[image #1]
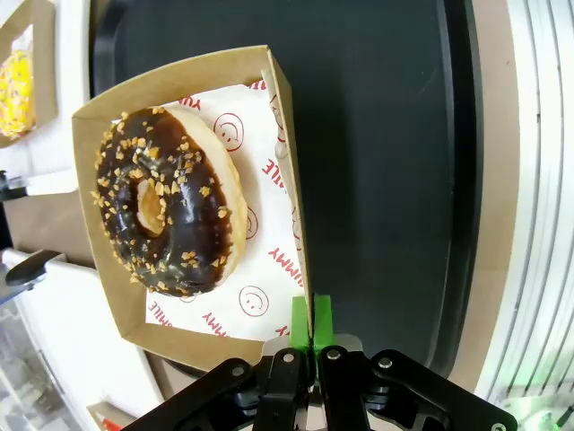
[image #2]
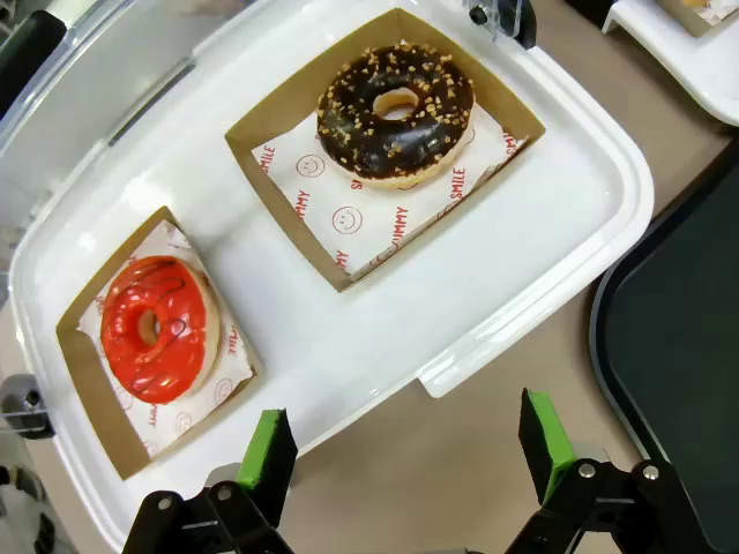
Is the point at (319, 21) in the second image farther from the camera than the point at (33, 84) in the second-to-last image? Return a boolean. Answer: true
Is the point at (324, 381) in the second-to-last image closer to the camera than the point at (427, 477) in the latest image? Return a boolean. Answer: true
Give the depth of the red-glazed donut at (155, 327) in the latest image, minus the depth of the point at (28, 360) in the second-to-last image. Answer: -5.4 inches
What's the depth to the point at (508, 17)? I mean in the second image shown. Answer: 7.7 inches
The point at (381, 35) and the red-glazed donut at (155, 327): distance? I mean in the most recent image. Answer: 9.4 inches
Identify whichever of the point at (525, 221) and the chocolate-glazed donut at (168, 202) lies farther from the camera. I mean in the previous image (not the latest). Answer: the point at (525, 221)
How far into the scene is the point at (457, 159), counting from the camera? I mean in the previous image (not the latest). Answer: 6.3 inches
